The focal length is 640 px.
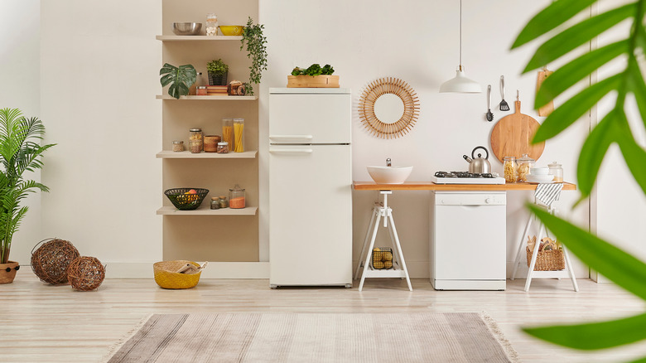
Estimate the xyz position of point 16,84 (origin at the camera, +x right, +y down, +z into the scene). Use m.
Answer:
(-2.68, -0.85, 5.61)

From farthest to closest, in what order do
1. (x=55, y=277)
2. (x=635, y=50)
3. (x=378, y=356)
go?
(x=55, y=277), (x=378, y=356), (x=635, y=50)

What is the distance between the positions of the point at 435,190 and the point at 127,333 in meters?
2.34

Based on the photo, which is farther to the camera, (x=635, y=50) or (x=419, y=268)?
(x=419, y=268)

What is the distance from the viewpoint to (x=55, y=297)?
456cm

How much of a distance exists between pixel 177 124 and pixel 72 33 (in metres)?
1.13

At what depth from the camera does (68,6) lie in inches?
205

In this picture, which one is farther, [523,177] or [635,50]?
[523,177]

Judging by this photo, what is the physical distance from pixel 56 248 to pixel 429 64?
323cm

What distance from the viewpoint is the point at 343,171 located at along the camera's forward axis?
471cm

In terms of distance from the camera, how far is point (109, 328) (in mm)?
3848

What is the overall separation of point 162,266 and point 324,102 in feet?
5.94

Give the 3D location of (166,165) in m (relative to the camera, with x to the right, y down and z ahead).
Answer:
(-1.29, -0.13, 5.26)

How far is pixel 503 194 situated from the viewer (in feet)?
15.4

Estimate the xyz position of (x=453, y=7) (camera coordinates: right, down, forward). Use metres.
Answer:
(1.04, -1.39, 5.10)

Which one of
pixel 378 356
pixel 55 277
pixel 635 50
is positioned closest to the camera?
pixel 635 50

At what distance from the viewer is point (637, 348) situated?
122 inches

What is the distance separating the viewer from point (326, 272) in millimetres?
4801

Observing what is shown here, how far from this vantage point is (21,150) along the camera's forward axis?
16.6ft

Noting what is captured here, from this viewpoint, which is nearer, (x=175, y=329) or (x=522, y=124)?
(x=175, y=329)

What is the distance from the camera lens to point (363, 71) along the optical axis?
513 centimetres

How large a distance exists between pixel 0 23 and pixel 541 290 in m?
5.02

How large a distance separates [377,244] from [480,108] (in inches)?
54.2
